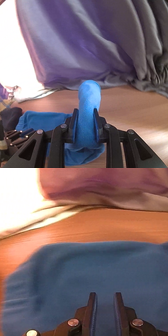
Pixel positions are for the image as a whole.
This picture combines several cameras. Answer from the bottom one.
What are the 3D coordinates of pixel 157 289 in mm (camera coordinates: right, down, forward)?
(89, 45, 144)

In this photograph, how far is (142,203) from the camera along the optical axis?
0.31 m

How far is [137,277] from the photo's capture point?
6.22 inches

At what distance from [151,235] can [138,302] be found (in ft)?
0.52

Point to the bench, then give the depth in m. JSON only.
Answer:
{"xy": [106, 226], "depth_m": 0.278}

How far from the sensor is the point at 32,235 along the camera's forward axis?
0.29 metres

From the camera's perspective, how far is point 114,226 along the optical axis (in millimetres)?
276

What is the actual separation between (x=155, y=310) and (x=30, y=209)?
13.09 inches

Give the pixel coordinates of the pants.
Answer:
[106, 275]

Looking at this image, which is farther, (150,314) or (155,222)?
(155,222)

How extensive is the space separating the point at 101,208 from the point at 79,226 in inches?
3.61

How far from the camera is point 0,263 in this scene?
247 millimetres

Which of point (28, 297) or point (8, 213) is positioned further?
point (8, 213)

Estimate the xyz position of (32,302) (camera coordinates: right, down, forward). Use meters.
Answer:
(-0.058, 0.054, 0.136)

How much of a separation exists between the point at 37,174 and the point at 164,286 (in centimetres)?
33.1

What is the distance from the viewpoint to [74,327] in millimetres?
72

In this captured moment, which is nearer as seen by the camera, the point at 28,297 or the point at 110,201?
the point at 28,297

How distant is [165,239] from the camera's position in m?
0.23

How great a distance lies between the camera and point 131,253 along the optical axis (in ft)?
0.59
